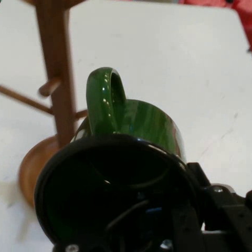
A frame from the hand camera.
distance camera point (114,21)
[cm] ~77.3 cm.
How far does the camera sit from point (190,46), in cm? ~71.3 cm.
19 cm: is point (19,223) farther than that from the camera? Yes.
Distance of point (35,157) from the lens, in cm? ~46.2 cm.
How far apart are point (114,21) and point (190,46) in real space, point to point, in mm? ~196 mm.
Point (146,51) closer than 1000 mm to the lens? Yes.
